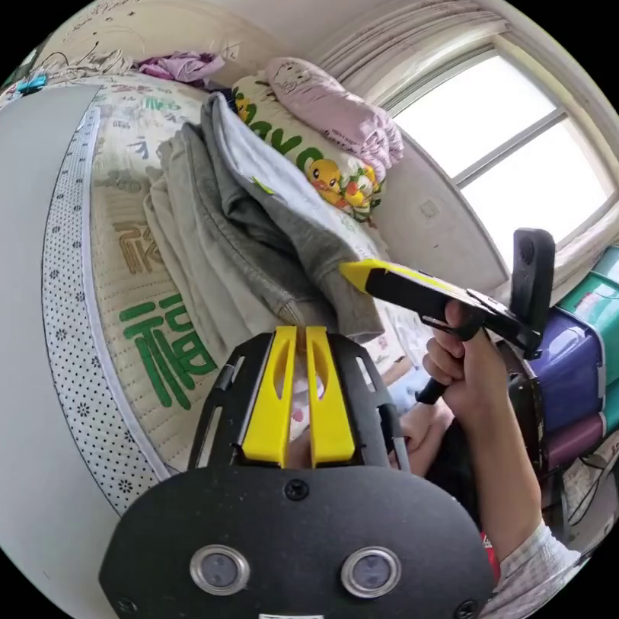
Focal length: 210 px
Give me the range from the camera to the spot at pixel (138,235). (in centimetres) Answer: 20.1 cm
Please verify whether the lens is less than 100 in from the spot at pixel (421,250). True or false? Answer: true
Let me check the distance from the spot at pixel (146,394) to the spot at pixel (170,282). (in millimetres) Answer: 124 mm
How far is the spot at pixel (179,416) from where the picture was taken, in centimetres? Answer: 15.4 cm
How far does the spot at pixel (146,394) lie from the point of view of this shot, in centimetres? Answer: 14.4 cm
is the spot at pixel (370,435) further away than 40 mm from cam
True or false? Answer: true
